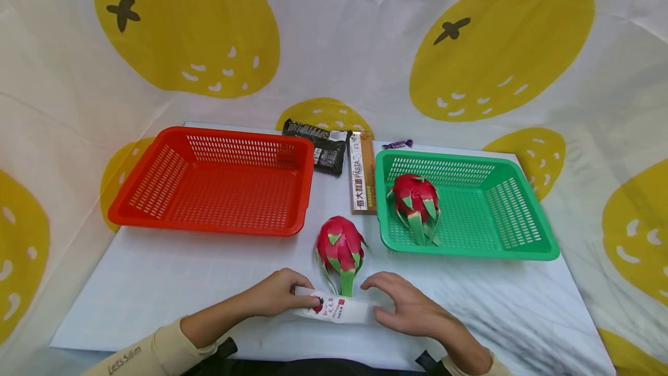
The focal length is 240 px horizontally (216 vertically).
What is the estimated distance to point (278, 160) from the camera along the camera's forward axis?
2.108 feet

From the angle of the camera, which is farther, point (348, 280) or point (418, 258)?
point (418, 258)

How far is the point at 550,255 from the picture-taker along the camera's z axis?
1.514 ft

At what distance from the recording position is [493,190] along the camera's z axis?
24.44 inches

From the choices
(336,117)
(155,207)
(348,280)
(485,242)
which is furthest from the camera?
(336,117)

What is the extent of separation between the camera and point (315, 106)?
65.9cm

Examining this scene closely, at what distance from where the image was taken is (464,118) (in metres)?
0.651

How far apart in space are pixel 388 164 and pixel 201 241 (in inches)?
18.27

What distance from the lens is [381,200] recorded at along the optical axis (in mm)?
490

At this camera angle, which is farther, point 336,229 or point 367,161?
point 367,161

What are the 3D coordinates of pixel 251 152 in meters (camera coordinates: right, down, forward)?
(-0.221, -0.101, 0.639)

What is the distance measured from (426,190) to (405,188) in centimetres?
4.3

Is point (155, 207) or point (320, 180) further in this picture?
point (320, 180)

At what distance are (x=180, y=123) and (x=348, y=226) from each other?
60.3 cm

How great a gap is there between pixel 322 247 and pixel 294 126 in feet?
1.286

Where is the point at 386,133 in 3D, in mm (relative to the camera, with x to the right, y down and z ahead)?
(151, -174, 710)

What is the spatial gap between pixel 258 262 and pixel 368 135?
1.555 ft

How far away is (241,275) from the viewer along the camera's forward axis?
492 millimetres

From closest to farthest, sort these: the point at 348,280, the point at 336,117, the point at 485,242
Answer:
the point at 348,280 < the point at 485,242 < the point at 336,117

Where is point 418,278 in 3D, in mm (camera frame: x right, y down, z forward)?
(179, 218, 517)

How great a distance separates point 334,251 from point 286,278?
0.101 metres

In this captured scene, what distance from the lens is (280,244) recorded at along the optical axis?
0.530m

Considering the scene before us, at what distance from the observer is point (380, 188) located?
0.501 metres
